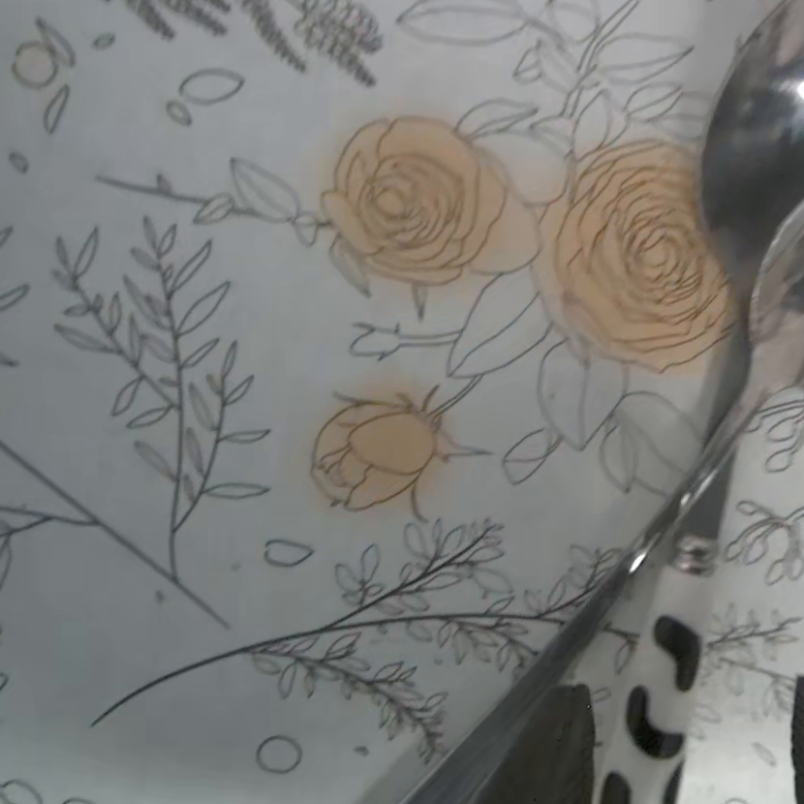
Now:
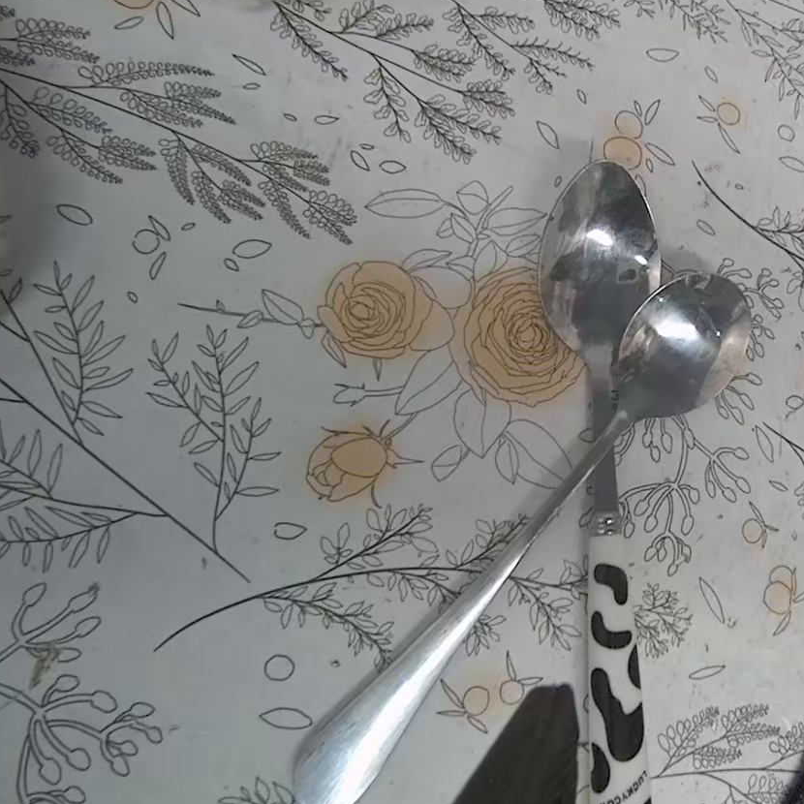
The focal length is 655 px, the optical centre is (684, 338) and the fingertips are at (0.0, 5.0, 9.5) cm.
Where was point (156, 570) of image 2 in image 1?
[87, 605]
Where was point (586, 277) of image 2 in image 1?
[769, 162]
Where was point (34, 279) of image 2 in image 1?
out of view
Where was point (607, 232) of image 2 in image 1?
out of view
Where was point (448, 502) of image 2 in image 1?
[527, 517]
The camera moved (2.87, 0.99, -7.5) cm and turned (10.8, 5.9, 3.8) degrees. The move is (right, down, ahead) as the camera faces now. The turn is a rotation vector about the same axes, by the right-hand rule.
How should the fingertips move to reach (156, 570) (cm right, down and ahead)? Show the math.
In image 1: (87, 605)
Lens distortion: small
Without the rotation = (87, 605) rotated by (-10.8, -5.9, -3.8) degrees = (-107, 861)
Parallax in y = 861 - 570 = 291 px
Pixels from centre = 861 - 338 = 523 px
Depth = (focal length * move down - pixels from centre * move ahead) / parallax = (655 * 0.99 - 523 * (-7.5)) / 291 = (648.45 - (-3922.5)) / 291 = 4570.95 / 291 = 15.7 cm
Right of the camera ≈ -12.7 cm
Down from the camera ≈ 5.2 cm
Offset = (right, down, depth) - fingertips = (-12.7, 5.2, 15.7) - (0.0, 5.0, 9.5) = (-12.7, 0.2, 6.2) cm
Is that point where the fingertips would close? no
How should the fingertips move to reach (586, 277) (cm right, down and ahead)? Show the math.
In image 1: (769, 162)
Lens distortion: small
Without the rotation = (769, 162) rotated by (-10.8, -5.9, -3.8) degrees = (692, 287)
Parallax in x = 692 - 586 = 106 px
Pixels from centre = 692 - 684 = 8 px
Depth = (focal length * move right - pixels from centre * move ahead) / parallax = (655 * 2.87 - 8 * (-7.5)) / 106 = (1879.85 - (-60)) / 106 = 1939.85 / 106 = 18.3 cm
Right of the camera = (x - centre x) * depth / focal length = (586 - 684) * 18.3 / 655 = -2.7 cm
Down from the camera = (y - centre y) * depth / focal length = (277 - 338) * 18.3 / 655 = -1.7 cm
Offset = (right, down, depth) - fingertips = (-2.7, -1.7, 18.3) - (0.0, 5.0, 9.5) = (-2.7, -6.7, 8.8) cm
Is that point where the fingertips would close? no
